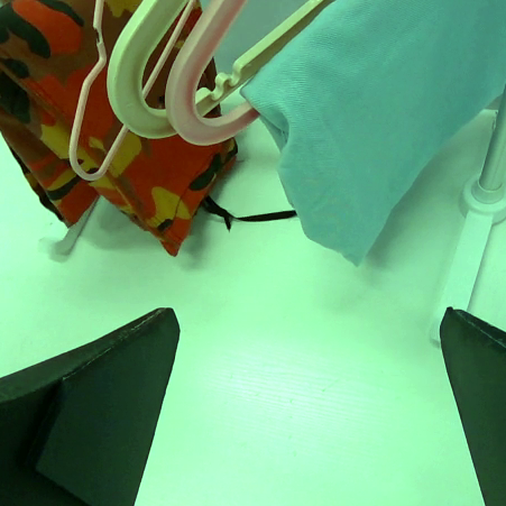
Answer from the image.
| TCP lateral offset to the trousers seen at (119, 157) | 0.180 m to the left |
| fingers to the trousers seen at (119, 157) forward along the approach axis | 0.263 m |
